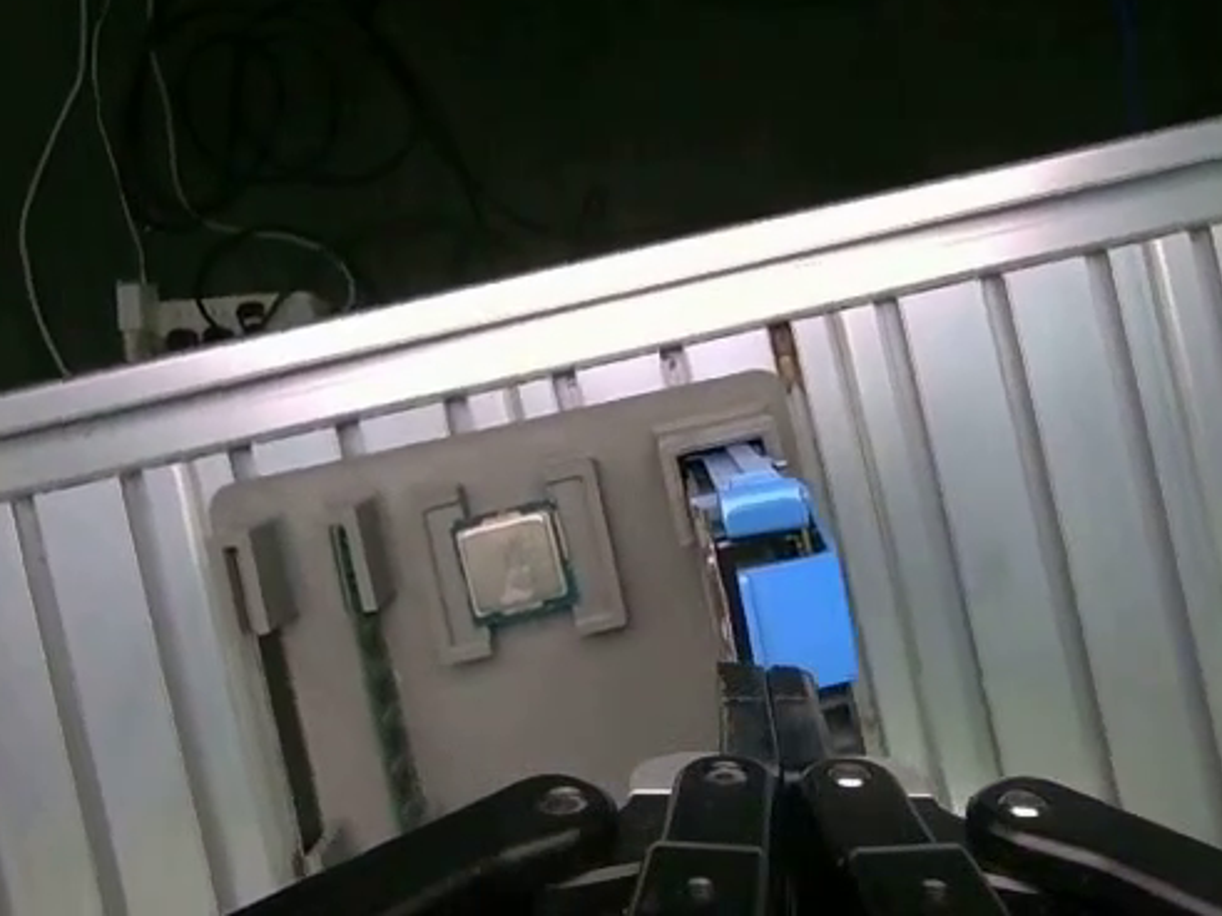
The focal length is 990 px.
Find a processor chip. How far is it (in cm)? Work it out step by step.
Position in the image: (513, 566)
Edges: (502, 515), (525, 616)
Size in pixels = sqrt((525 - 502)^2 + (616 - 515)^2) = 104 px
Physical size ≈ 3.6 cm
Depth = focal length * physical size / size in pixels = 990 * 3.6 / 104 = 34.3 cm
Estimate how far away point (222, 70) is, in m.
1.162
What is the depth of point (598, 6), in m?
1.168
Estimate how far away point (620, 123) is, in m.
1.169
